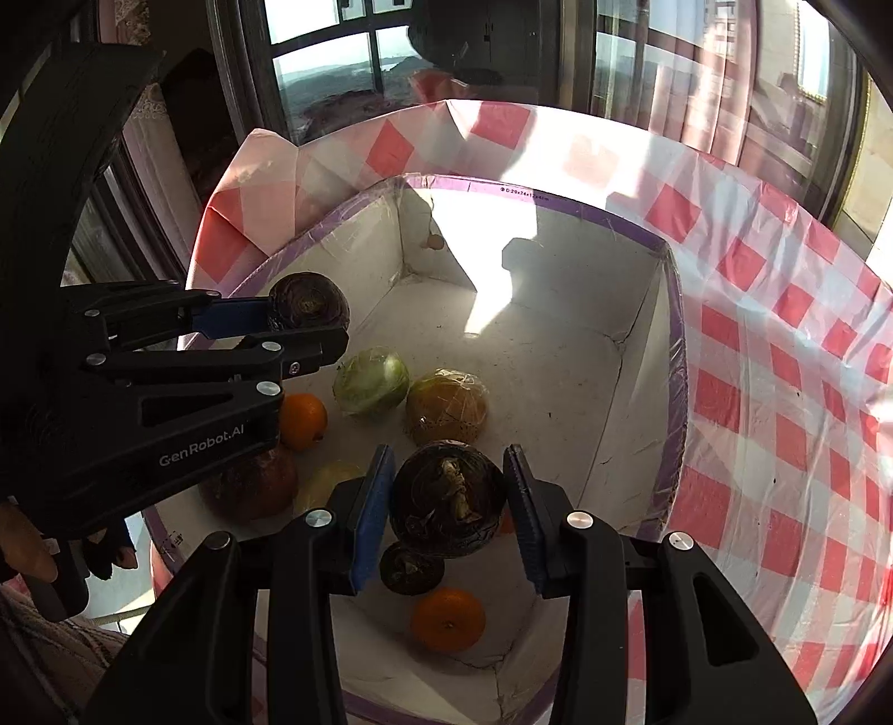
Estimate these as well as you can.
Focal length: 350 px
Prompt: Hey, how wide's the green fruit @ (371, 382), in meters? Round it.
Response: Around 0.06 m.

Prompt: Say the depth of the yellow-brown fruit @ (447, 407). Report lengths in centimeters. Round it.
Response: Around 23 cm.

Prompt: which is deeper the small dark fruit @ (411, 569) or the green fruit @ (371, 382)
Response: The green fruit.

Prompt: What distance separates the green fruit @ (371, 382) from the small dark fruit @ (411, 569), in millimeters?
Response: Around 132 mm.

